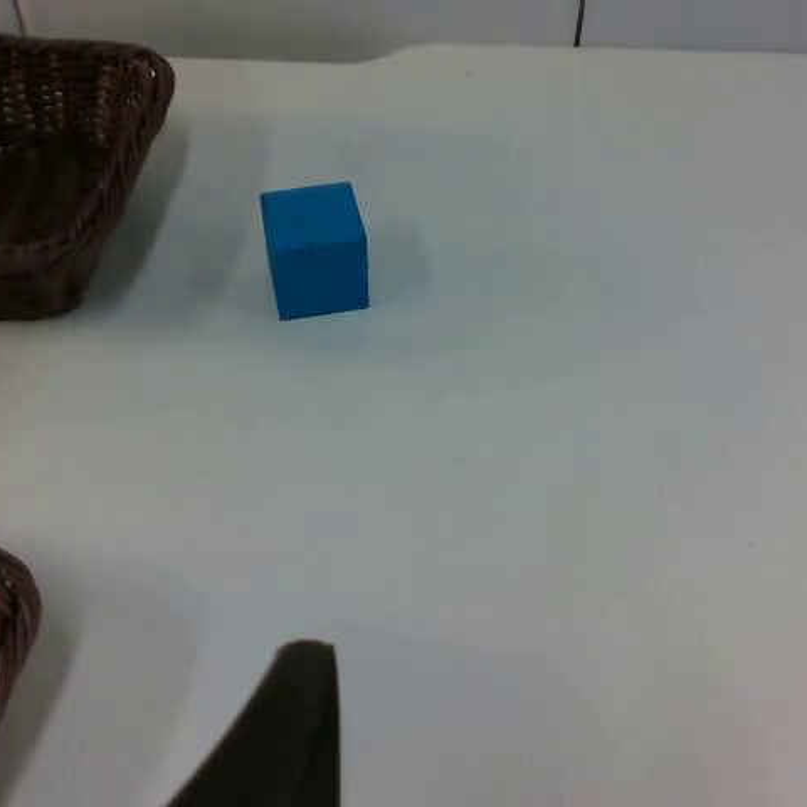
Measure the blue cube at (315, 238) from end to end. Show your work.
Actual size ≈ 6.6 cm
Endpoints: (309, 186), (325, 313)
Size in pixels = √((325 - 309)² + (313 - 186)²) = 128 px
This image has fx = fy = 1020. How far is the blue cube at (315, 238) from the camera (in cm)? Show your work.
Depth = focal length · actual size / size in pixels = 1020 · 6.6 / 128 = 52.6 cm
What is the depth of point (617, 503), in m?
0.468
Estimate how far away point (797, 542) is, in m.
0.453
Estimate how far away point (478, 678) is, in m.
0.413
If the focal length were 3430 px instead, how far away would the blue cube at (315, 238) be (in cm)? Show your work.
Depth = focal length · actual size / size in pixels = 3430 · 6.6 / 128 = 176.9 cm
